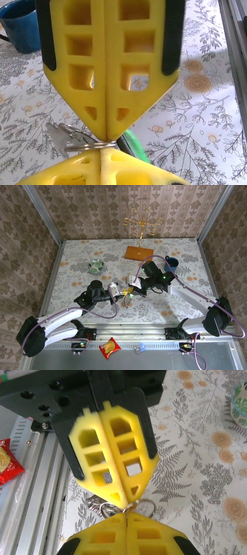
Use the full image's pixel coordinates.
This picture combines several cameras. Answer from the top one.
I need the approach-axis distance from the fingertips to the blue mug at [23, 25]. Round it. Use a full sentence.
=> The approach depth from the fingertips to the blue mug at [23, 25] is about 0.35 meters.
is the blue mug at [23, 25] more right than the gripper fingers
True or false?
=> False.
